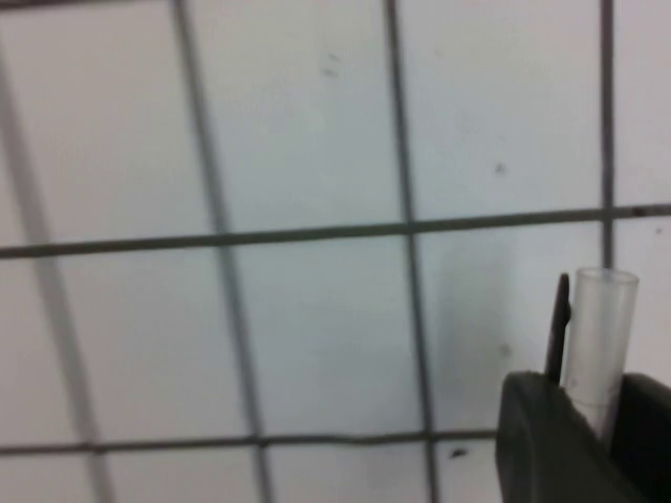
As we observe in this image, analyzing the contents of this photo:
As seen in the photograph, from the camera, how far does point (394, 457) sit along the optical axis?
7.98 inches

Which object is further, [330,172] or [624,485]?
[330,172]

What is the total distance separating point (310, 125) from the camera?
18.6cm

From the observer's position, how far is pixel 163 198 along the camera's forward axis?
0.639 feet

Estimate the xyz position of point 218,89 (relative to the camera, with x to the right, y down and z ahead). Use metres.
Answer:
(-0.033, -0.050, 0.187)

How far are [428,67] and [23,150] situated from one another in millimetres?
124

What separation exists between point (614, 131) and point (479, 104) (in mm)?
38

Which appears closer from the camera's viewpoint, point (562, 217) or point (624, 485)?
point (624, 485)

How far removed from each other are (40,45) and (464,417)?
17.0cm

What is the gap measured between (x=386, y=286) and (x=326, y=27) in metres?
0.08

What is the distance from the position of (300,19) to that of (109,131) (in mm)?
66

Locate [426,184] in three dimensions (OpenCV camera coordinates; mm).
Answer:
(28, -22, 186)

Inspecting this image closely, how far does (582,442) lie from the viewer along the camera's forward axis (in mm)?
85

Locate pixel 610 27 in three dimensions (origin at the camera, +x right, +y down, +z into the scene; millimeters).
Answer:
(77, -64, 175)

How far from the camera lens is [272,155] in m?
0.19

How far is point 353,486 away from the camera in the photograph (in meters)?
0.21

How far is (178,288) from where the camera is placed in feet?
0.65

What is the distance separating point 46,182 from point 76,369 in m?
0.06

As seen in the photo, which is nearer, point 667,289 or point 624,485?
point 624,485

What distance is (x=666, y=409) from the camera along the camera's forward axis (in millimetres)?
95

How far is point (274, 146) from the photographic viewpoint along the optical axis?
0.618 ft
